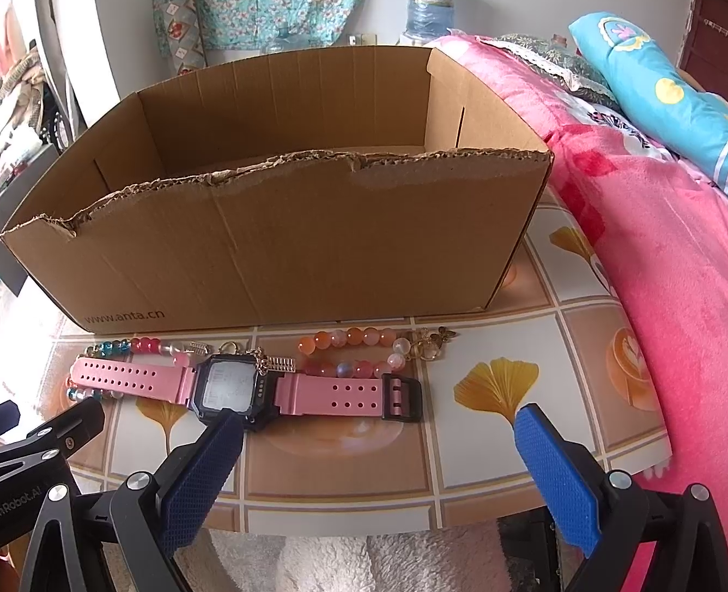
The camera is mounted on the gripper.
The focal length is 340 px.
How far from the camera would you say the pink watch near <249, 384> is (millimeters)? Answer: 162 mm
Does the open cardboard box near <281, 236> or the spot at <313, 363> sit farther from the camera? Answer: the spot at <313, 363>
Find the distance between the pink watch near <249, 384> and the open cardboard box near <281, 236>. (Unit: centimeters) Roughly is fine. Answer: 8 cm
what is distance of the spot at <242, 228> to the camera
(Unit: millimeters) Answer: 134 mm
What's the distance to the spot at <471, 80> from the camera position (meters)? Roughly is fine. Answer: 0.17 m
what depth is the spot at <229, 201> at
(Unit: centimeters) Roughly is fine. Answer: 12 cm
